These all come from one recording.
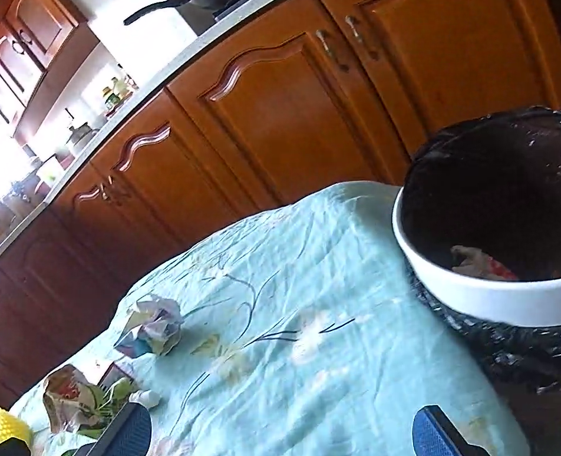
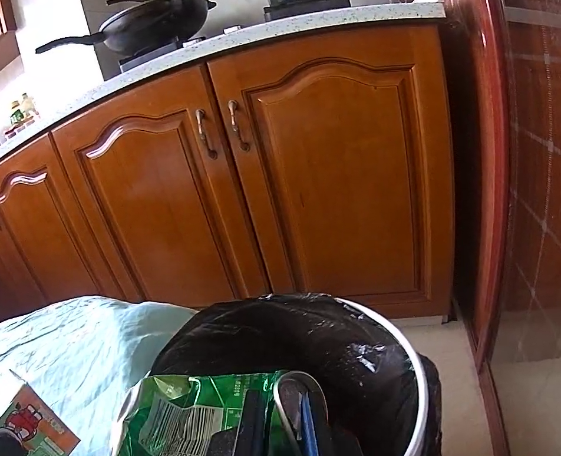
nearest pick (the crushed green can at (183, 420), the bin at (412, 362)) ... the crushed green can
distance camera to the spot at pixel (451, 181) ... 69.6cm
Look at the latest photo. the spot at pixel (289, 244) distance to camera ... 83.8cm
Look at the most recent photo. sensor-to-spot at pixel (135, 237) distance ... 89.8cm
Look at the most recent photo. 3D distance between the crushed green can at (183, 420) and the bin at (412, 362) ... 14.1cm
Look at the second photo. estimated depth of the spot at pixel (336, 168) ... 73.6cm
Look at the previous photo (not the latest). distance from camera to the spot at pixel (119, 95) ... 150.8cm
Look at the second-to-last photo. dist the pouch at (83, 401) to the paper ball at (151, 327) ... 10.9cm
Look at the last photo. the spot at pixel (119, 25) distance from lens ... 80.5cm
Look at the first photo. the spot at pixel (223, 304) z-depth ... 34.4cm
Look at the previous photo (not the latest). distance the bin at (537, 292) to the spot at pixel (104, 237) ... 151.3cm
